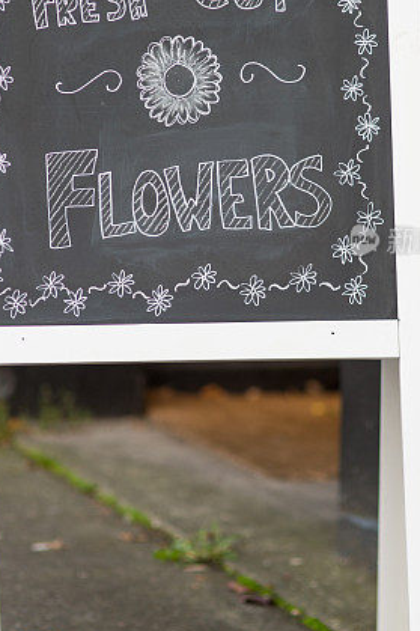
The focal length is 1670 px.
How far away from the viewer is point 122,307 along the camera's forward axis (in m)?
3.47

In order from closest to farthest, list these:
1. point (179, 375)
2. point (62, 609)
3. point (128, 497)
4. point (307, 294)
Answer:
point (307, 294) < point (62, 609) < point (128, 497) < point (179, 375)

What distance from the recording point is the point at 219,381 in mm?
7099

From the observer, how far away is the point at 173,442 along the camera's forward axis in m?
6.40

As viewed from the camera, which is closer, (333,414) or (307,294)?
(307,294)

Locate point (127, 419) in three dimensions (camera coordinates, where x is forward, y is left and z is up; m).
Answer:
(6.66, 0.33, -0.41)

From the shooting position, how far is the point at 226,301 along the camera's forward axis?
3.48m

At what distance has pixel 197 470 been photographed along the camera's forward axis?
603 cm

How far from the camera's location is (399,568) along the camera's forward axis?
4.11 meters

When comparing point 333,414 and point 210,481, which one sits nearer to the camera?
point 210,481

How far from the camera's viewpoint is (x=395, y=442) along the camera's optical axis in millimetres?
3999

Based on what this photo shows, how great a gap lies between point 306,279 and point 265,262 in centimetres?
9

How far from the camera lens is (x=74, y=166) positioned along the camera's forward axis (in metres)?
3.51

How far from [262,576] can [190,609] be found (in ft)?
1.10

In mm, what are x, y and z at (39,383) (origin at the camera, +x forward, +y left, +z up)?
(6498, 661, -263)

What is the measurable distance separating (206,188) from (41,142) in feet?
1.19

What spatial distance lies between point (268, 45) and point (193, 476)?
2698 mm

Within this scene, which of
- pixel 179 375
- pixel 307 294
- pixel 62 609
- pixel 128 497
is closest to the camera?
pixel 307 294

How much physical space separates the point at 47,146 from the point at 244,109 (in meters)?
0.42

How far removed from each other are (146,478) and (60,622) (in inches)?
54.2

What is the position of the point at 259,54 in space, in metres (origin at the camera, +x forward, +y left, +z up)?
(3.51, -0.11, 0.55)

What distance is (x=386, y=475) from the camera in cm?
403

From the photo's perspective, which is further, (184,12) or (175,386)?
(175,386)
